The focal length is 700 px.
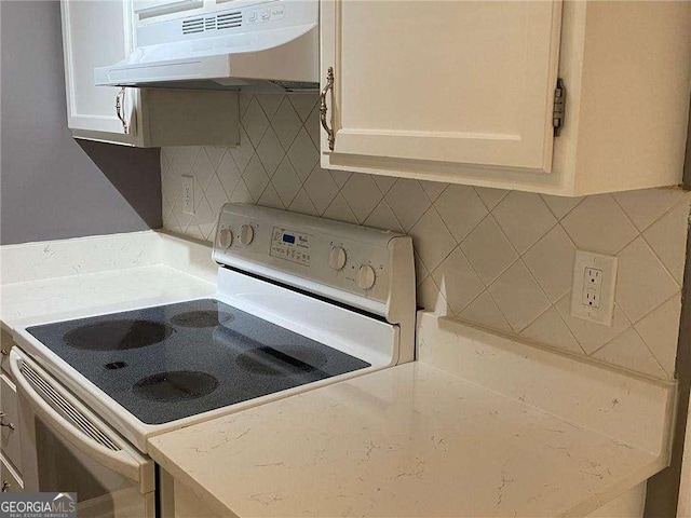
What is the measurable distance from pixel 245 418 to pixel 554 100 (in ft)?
2.49

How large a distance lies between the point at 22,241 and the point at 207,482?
1506 mm

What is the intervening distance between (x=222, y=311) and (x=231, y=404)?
666mm

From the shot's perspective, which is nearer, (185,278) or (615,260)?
(615,260)

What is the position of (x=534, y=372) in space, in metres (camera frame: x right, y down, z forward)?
(0.36, 0.22, 1.32)

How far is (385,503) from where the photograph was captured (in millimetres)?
984

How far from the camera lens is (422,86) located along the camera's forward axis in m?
1.06

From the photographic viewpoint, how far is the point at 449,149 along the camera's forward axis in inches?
40.3

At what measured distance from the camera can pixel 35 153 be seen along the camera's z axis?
2.20 meters

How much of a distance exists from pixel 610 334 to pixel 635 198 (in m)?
0.24

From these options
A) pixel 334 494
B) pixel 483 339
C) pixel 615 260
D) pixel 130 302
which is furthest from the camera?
pixel 130 302

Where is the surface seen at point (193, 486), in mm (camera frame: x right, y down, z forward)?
(-226, 339, 1040)

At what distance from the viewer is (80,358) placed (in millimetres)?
1565

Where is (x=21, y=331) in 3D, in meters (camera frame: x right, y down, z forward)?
(-0.81, 0.18, 1.74)

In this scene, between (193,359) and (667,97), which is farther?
(193,359)

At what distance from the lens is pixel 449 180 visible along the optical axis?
41.7 inches

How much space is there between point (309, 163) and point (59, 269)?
3.30ft

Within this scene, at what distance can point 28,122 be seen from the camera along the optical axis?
7.14 ft

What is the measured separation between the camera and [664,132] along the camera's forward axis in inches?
40.1

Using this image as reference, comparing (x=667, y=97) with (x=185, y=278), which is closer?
(x=667, y=97)

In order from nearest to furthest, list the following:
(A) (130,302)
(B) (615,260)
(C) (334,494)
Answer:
(C) (334,494), (B) (615,260), (A) (130,302)

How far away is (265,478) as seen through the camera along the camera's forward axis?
1.04m

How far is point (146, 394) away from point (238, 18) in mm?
767
